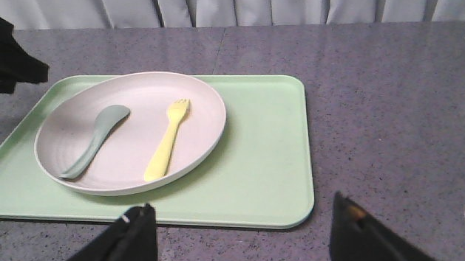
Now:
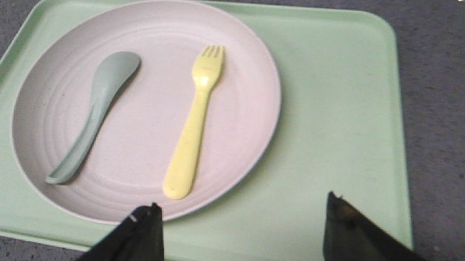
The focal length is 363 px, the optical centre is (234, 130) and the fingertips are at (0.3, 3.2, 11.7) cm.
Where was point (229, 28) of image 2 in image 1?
[194, 87]
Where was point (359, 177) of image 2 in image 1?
[281, 163]
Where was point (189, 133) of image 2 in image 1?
[164, 146]
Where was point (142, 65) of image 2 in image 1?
[131, 113]
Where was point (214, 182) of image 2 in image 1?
[180, 170]
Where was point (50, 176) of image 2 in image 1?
[63, 173]
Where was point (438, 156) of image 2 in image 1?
[334, 149]
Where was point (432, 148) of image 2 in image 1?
[330, 145]
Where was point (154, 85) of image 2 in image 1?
[139, 123]
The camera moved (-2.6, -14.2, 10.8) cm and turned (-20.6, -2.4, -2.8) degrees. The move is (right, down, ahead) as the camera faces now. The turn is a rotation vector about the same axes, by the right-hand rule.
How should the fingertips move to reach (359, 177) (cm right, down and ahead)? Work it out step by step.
Same point in image 1: (281, 163)
Lens distortion: small
Corrected for the turn = (281, 163) rotated by (20.6, 2.4, 2.8) degrees = (300, 33)
Parallax in y = 33 - 177 = -144 px
Pixels from centre = 33 - 130 = -97 px
Depth = (focal length * move down - pixels from centre * move ahead) / parallax = (363 * (-14.2) - (-97) * 10.8) / (-144) = (-5154.6 - (-1047.6)) / (-144) = -4107 / (-144) = 28.5 cm
Right of the camera = (x - centre x) * depth / focal length = (359 - 234) * 28.5 / 363 = 9.8 cm
Down from the camera = (y - centre y) * depth / focal length = (177 - 130) * 28.5 / 363 = 3.7 cm
From the fingertips = (right, down, depth) - fingertips = (9.8, 3.7, 28.5) - (0.3, 3.2, 11.7) = (9.5, 0.5, 16.8) cm
Between the fingers? no
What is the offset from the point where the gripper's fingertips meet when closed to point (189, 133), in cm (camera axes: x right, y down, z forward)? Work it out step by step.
Same point in image 1: (164, 146)
Lens distortion: small
Corrected for the turn = (164, 146) rotated by (20.6, 2.4, 2.8) degrees = (179, 9)
Parallax in y = 9 - 133 = -124 px
Pixels from centre = 9 - 130 = -121 px
Depth = (focal length * move down - pixels from centre * move ahead) / parallax = (363 * (-14.2) - (-121) * 10.8) / (-124) = (-5154.6 - (-1306.8)) / (-124) = -3847.8 / (-124) = 31.0 cm
Right of the camera = (x - centre x) * depth / focal length = (189 - 234) * 31.0 / 363 = -3.8 cm
Down from the camera = (y - centre y) * depth / focal length = (133 - 130) * 31.0 / 363 = 0.3 cm
From the fingertips = (right, down, depth) - fingertips = (-3.8, 0.3, 31.0) - (0.3, 3.2, 11.7) = (-4.1, -2.9, 19.3) cm
Between the fingers? no
